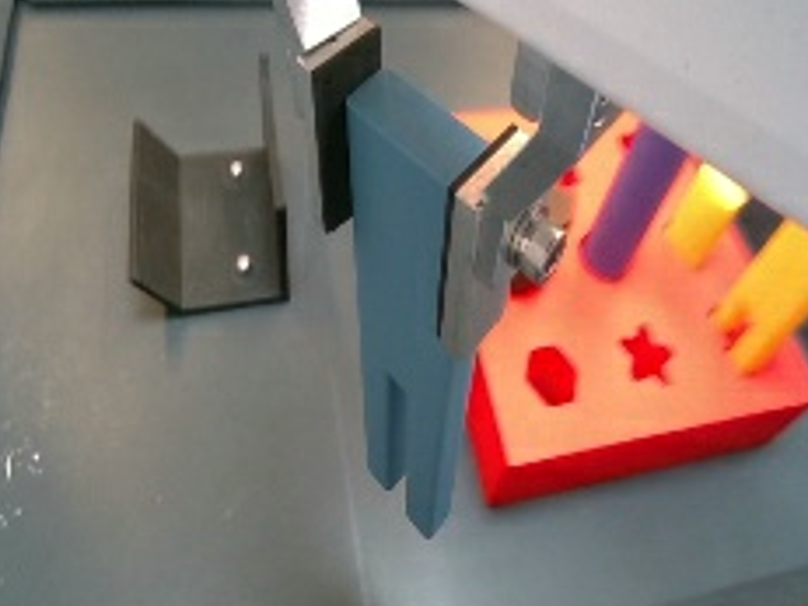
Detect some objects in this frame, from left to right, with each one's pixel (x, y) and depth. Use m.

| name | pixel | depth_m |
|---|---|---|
| black metal bracket | [208, 232] | 0.419 |
| purple peg | [638, 190] | 0.334 |
| yellow peg | [711, 201] | 0.366 |

